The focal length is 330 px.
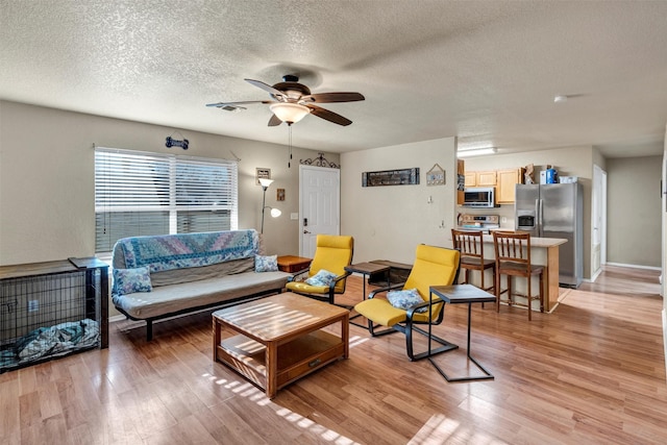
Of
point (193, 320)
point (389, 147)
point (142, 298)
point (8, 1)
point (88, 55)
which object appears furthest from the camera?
point (389, 147)

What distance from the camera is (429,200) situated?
5.53 m

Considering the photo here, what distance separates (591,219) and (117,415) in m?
7.31

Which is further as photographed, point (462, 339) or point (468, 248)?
point (468, 248)

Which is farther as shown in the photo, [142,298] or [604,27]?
[142,298]

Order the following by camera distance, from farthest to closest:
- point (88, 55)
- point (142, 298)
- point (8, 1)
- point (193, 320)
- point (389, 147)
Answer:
point (389, 147)
point (193, 320)
point (142, 298)
point (88, 55)
point (8, 1)

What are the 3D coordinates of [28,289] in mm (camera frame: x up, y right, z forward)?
(-684, -3125, 3414)

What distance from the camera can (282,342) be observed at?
254 cm

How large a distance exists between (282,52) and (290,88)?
25cm

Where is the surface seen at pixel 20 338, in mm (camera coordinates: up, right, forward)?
(-1157, -3133, 3332)

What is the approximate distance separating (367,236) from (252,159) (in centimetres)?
259

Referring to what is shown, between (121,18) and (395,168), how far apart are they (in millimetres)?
4689

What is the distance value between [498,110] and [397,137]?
5.66 feet

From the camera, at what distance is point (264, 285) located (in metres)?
4.28

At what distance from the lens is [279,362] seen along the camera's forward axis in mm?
2674

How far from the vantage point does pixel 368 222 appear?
6449 millimetres

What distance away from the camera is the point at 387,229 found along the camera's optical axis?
616 centimetres

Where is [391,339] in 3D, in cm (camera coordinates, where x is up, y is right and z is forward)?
(-122, 61, 349)

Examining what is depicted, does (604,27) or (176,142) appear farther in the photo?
(176,142)

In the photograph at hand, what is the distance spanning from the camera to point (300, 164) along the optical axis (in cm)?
609

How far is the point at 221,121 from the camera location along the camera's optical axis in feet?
13.6

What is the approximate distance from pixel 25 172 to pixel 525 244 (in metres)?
5.79

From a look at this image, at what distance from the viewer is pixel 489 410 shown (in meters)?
2.29
